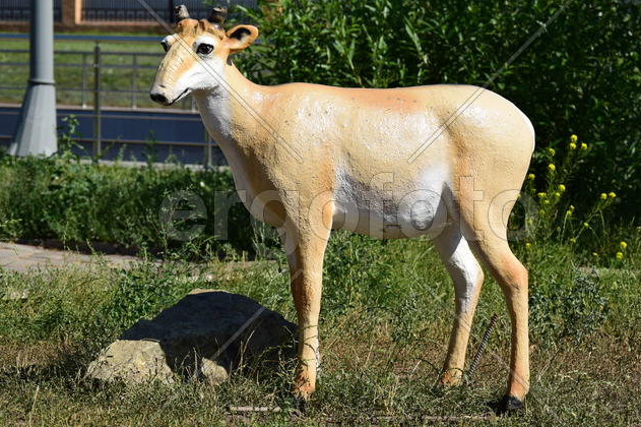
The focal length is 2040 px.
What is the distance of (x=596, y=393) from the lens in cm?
1034

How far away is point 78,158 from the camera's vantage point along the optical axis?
1879 cm

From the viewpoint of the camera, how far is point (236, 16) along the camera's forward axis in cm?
1994

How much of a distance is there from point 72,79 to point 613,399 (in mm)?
35702

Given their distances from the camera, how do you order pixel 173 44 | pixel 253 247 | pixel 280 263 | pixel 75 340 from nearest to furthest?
pixel 173 44, pixel 75 340, pixel 280 263, pixel 253 247

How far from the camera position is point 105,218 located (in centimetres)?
1811

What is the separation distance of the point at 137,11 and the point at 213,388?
48161 mm

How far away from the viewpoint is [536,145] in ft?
57.3

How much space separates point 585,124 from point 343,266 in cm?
424

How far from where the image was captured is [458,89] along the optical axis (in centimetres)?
1015

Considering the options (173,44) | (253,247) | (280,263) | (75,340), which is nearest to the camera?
(173,44)

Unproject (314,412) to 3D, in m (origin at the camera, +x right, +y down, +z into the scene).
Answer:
(-0.03, 0.94, 9.65)

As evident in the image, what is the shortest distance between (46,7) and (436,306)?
1003 centimetres

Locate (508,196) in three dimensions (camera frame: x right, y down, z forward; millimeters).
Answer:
(913, -81, 9885)

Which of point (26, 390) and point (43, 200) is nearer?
point (26, 390)

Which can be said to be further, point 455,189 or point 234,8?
point 234,8

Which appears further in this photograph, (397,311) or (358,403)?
(397,311)

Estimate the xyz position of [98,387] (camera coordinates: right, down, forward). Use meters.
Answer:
(-1.08, 0.85, 9.96)

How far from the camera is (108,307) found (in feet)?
40.6

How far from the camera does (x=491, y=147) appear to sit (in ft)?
32.1

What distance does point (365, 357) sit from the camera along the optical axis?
1136 cm

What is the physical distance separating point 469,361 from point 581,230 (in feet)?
13.2

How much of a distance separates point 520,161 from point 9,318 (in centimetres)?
386
